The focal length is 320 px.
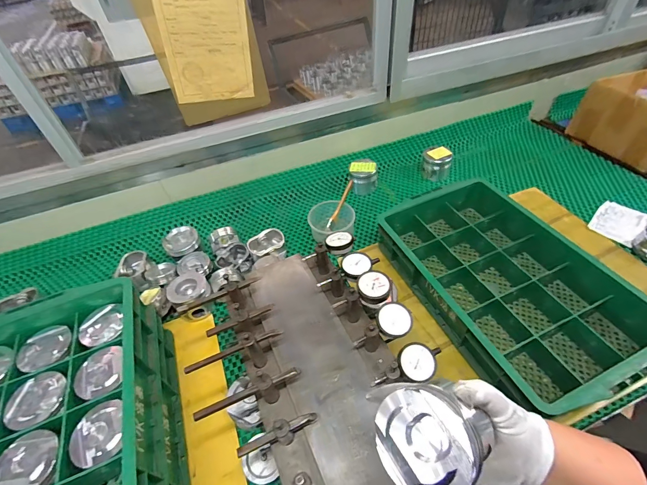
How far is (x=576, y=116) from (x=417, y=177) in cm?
65.6

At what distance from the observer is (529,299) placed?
68.2cm

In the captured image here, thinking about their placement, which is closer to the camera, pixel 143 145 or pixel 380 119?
pixel 143 145

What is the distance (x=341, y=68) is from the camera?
1.929 m

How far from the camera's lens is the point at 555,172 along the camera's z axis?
3.628 feet

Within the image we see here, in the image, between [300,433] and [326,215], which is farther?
[326,215]

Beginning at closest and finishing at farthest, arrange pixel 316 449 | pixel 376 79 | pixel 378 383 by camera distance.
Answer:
pixel 316 449 → pixel 378 383 → pixel 376 79

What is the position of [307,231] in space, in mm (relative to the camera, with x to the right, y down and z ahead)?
(-47, -31, 932)

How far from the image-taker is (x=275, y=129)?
0.987m

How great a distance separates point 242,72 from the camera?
0.784 meters

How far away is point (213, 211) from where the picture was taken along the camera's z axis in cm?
97.3

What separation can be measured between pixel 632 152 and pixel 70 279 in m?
1.704

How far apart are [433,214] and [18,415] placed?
0.896m

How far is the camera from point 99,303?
0.612 metres

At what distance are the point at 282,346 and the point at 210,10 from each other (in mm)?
712

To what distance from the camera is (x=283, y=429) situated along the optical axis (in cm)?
42.1

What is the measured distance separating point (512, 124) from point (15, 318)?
4.889ft

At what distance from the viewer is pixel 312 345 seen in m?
0.528

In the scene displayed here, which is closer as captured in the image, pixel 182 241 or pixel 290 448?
pixel 290 448

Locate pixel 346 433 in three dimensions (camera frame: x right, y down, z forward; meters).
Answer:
(0.032, 0.257, 0.435)

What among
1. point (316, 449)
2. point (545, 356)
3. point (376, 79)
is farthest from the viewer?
point (376, 79)

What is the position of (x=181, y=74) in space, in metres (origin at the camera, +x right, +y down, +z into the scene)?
(-0.325, -0.385, 0.742)

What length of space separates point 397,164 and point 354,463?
0.903 m
